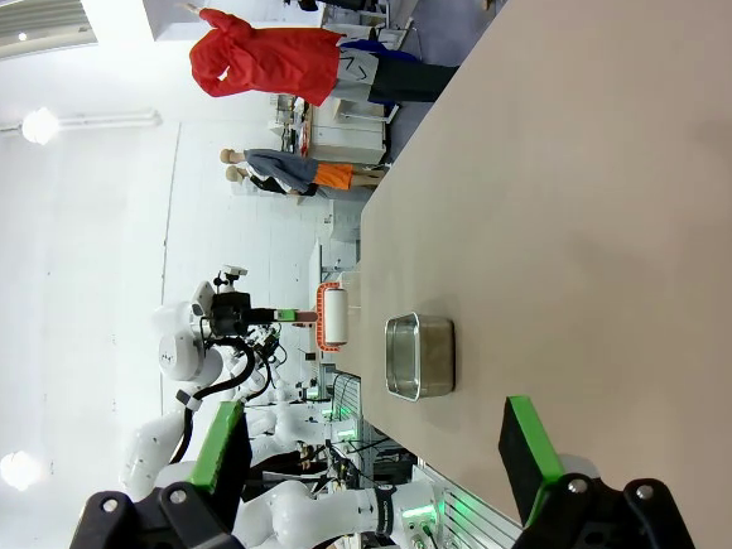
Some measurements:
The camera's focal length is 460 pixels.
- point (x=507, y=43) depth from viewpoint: 0.47 m
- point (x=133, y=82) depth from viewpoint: 4.47 m
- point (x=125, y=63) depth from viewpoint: 4.21 m
